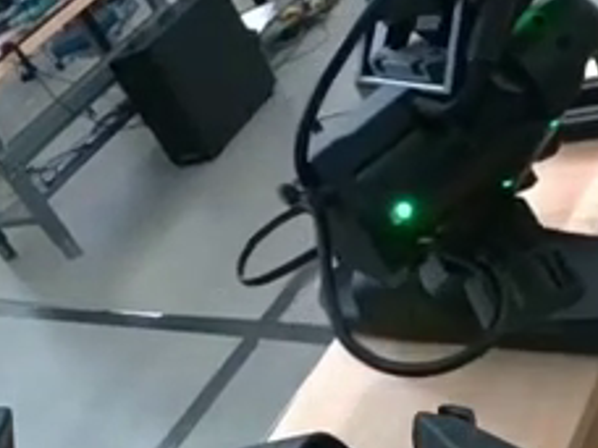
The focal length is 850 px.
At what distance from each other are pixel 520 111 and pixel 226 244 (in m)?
2.739

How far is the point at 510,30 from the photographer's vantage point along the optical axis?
36.3 centimetres

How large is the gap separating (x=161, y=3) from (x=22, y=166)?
1122 millimetres

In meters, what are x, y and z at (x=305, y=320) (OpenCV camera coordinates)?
(0.011, 0.280, 2.456)

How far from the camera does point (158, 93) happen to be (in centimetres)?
374.8

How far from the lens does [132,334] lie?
287.7 centimetres

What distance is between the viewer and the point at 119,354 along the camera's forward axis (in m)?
2.804

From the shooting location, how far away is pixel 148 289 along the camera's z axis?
310.7 centimetres

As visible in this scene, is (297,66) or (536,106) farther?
(297,66)

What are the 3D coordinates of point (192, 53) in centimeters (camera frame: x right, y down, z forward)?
(-47.4, -73.7, 375.8)

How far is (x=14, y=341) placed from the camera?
3302 mm

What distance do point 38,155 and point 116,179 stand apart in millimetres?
488

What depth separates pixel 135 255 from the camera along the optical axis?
340.7 cm

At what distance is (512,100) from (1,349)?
3.238 metres

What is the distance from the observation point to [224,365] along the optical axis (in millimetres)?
2461

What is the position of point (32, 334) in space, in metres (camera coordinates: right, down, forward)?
(-1.065, 0.438, 3.268)

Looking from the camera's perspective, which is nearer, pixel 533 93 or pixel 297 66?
pixel 533 93

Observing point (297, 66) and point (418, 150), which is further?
point (297, 66)

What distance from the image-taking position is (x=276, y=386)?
2.263m

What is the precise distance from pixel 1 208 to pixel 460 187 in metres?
3.979

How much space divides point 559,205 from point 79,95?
133.90 inches
